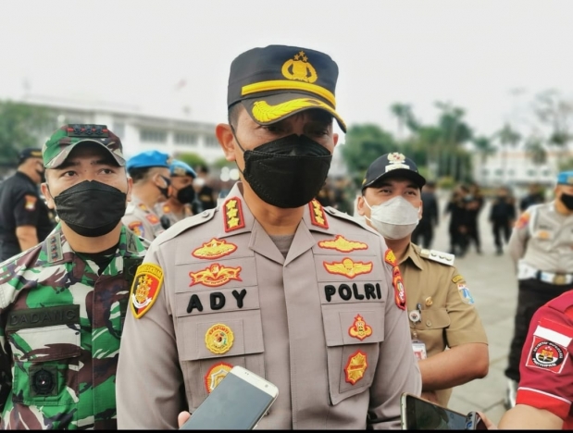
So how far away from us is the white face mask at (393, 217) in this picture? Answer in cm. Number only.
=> 151.4
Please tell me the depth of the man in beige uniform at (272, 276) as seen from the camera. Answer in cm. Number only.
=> 104.4
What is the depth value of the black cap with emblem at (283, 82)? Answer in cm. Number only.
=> 102.8
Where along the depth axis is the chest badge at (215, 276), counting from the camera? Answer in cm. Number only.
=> 102.1
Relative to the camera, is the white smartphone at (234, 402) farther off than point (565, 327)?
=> Nope.
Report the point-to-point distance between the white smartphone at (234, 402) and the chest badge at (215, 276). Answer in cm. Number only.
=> 21.9
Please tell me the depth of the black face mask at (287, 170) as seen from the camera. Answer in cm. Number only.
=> 101.7
